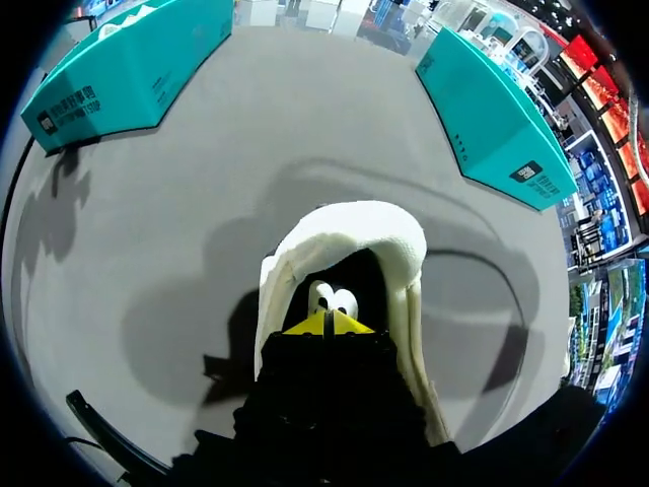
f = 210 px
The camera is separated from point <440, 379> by 17 centimeters.
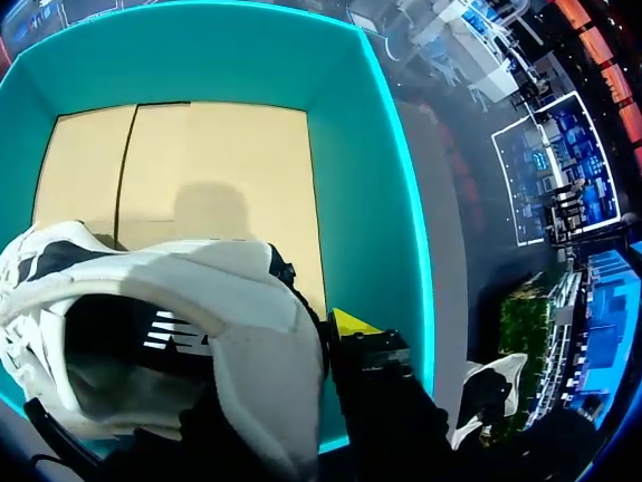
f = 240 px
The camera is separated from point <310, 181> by 25 centimeters.
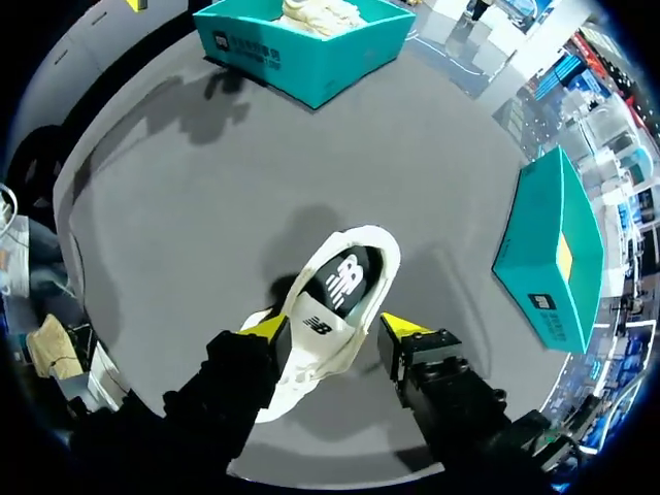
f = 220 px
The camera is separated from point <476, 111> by 38 centimeters.
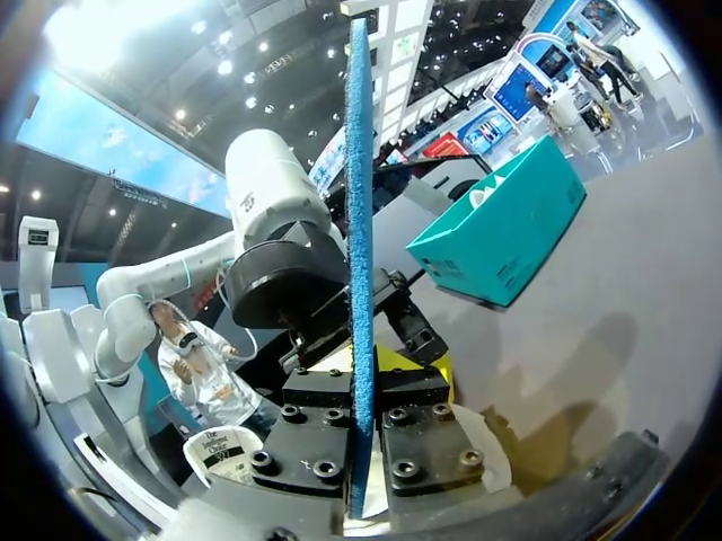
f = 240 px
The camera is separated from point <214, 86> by 355 centimeters.
